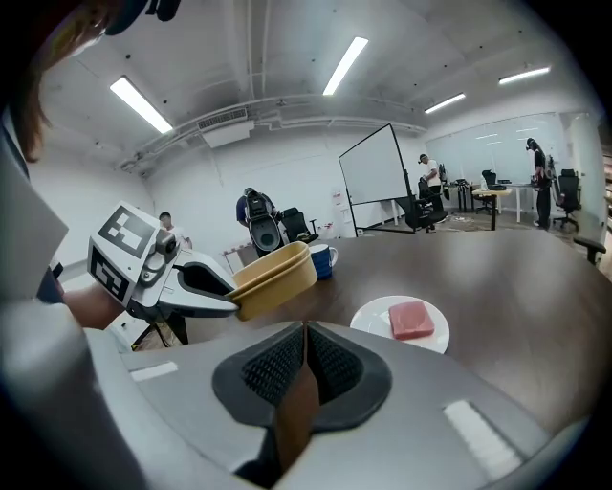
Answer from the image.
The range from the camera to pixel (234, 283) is 0.2 meters.
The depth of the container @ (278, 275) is 0.2 meters.
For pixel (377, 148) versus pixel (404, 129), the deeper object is pixel (404, 129).
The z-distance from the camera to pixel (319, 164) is 3.3 meters.
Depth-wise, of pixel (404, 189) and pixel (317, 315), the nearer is pixel (317, 315).
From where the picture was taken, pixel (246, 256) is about 3.3 meters away.
